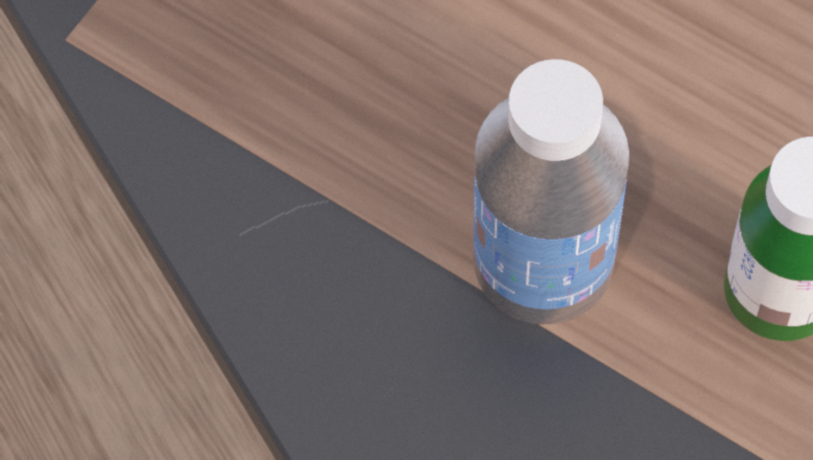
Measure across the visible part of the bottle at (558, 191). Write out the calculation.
Physical size: about 5.0 cm
Endpoints: (475, 190), (623, 193)
Size in the image = sqrt((623 - 475)^2 + (193 - 190)^2) = 148 px
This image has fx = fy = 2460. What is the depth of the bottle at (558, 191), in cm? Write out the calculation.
Distance = focal length * physical size / size in the image = 2460 * 5.0 / 148 = 83.1 cm
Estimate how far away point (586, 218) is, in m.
0.815
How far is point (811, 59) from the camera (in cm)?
93.6
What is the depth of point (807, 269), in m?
0.830
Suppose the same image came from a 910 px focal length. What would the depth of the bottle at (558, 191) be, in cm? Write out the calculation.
Distance = focal length * physical size / size in the image = 910 * 5.0 / 148 = 30.7 cm
